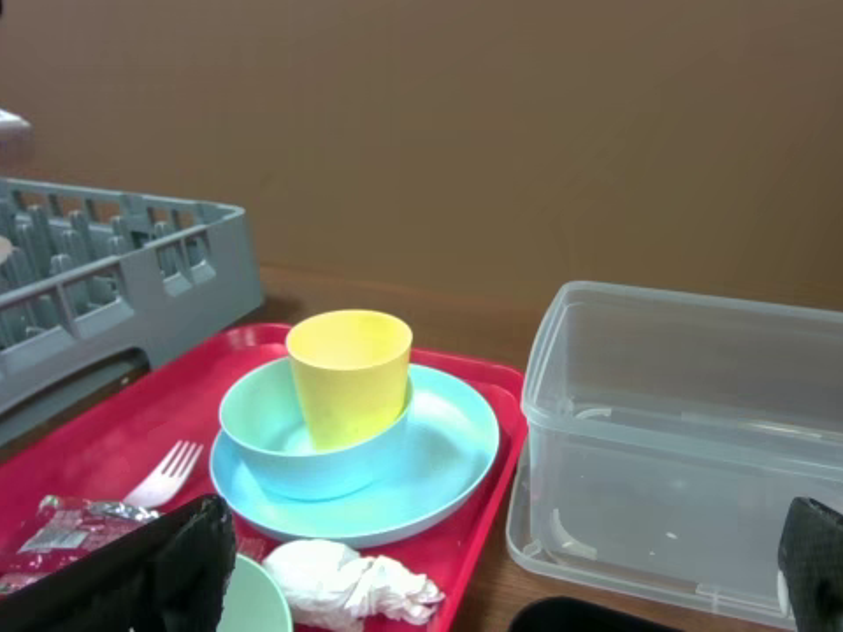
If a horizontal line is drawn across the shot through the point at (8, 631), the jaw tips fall above it.
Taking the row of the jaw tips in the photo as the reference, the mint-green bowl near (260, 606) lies below it.
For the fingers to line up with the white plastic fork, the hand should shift 213 millimeters left.
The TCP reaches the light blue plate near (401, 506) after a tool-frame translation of 66 millimeters left, 178 millimeters down and 192 millimeters forward.
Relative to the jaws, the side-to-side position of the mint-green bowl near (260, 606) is 104 millimeters left.
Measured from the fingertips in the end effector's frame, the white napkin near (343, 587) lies 77 millimeters left, 155 millimeters down and 115 millimeters forward.
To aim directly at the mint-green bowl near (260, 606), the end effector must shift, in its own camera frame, down.
